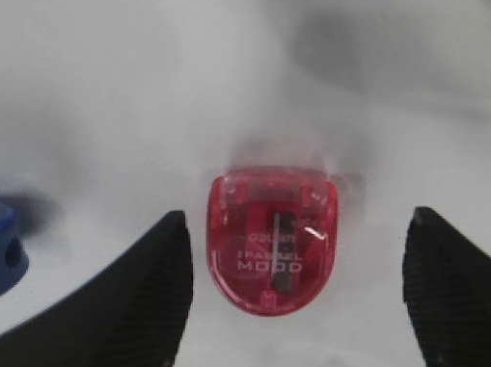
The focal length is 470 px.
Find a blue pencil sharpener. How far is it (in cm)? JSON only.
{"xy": [7, 256], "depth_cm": 12.9}
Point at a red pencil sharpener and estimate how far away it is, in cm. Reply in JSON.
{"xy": [271, 214], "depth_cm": 12.8}
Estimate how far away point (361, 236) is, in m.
0.151
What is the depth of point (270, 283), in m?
0.132
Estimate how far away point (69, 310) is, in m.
0.076
